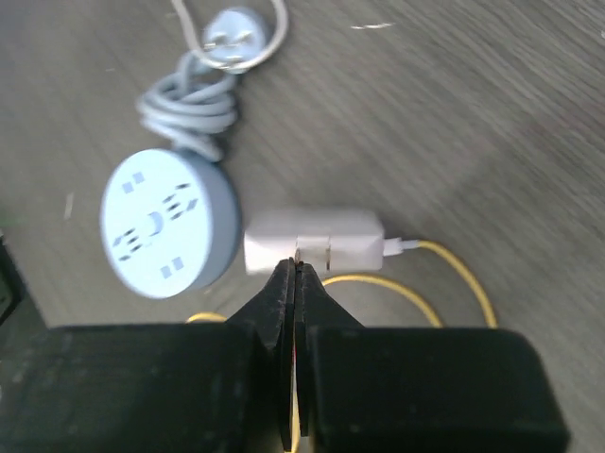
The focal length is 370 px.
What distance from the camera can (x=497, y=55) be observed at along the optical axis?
18.7cm

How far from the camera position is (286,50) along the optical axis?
9.31 inches

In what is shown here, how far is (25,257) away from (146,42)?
24.2cm

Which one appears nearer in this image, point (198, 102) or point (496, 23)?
point (496, 23)

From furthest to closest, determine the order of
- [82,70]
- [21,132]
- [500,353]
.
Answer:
[21,132], [82,70], [500,353]

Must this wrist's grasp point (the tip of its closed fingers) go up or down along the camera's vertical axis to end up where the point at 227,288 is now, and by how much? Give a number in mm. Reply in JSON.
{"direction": "down", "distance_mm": 26}

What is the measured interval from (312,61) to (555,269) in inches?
6.99

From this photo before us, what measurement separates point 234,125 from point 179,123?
0.04 metres

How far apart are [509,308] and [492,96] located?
108mm

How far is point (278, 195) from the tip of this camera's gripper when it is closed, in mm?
100

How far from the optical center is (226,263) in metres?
0.25

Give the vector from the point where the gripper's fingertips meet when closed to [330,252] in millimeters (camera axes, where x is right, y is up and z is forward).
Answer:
(14, 7, 9)

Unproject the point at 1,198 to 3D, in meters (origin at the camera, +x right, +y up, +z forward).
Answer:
(-0.312, 0.028, 0.378)

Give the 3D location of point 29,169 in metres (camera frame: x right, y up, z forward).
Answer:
(-0.267, 0.055, 0.356)

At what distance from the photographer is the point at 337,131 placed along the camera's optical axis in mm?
223

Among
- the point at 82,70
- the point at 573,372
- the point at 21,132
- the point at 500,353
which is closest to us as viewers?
the point at 500,353

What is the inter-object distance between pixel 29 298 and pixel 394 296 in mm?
353

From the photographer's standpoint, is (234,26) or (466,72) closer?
(466,72)

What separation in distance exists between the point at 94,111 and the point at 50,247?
5.31 inches

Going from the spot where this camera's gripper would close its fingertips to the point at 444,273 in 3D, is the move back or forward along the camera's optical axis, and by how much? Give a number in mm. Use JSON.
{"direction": "forward", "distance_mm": 50}

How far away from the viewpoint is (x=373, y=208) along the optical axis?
214 millimetres

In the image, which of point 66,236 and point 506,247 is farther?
point 66,236

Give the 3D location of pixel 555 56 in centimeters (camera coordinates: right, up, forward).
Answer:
(12.1, 8.2, 17.6)

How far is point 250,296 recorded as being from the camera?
251mm

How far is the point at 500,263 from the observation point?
18.8 centimetres

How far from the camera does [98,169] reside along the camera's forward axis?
0.31 m

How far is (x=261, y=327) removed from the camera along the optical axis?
81mm
